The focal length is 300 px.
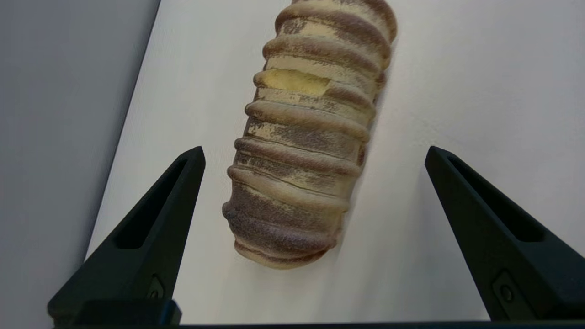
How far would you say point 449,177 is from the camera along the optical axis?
0.103 metres

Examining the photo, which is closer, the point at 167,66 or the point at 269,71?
the point at 269,71

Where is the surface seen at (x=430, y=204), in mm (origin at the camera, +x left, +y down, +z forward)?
(-73, 19, 161)

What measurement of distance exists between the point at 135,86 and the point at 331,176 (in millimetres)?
175

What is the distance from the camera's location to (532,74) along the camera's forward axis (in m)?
0.149

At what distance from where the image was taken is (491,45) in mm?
155

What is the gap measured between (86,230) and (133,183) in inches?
2.18

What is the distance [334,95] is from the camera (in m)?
0.135

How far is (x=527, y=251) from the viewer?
0.070 metres

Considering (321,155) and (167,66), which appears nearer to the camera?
(321,155)

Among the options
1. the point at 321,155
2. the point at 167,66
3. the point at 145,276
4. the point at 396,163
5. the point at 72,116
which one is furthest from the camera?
the point at 167,66

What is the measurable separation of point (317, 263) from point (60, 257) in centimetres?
19.0

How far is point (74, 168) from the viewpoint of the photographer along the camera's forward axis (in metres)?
0.201

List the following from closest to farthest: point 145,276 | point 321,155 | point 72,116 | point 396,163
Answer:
point 145,276 → point 321,155 → point 396,163 → point 72,116

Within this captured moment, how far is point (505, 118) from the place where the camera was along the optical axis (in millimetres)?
152

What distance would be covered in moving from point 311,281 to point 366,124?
3.89 inches

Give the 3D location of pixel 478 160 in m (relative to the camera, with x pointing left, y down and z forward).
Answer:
(-0.096, -0.004, 0.155)

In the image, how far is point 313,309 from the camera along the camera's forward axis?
17.7 centimetres

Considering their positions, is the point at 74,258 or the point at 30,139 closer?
the point at 30,139

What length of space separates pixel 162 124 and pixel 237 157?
91mm

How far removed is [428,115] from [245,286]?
0.152 m

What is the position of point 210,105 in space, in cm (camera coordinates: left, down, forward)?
(5.9, -4.3, 20.3)

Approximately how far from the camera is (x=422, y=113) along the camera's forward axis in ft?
0.537
